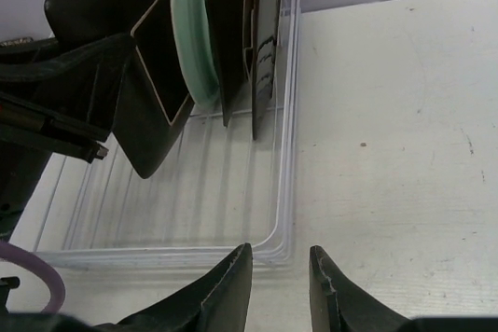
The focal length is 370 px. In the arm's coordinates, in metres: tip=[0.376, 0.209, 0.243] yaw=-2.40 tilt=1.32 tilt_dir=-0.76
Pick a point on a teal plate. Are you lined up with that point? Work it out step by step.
Teal plate: pixel (194, 73)
Going straight down, the gripper lands at: (345, 324)
Gap right in the image ≈ -0.125 m
Gap up in the image ≈ 0.227 m
Image right, in the arm's axes = (cos(yaw), sin(yaw)) = (cos(-2.40), sin(-2.40)) = (-0.737, -0.675)
Image up, in the arm's axes = (-sin(yaw), cos(yaw)) = (0.675, -0.737)
Move = gap right × image right + gap up × image up = -0.125 × (-0.737, -0.675) + 0.227 × (0.675, -0.737) = (0.245, -0.083) m
Goal = tip + move = (0.376, 0.209) + (0.245, -0.083) = (0.621, 0.126) m
Distance to move = √(0.245² + (-0.083)²) = 0.259 m
Lined up (within 0.02 m)? 0.259 ≥ 0.02, so no
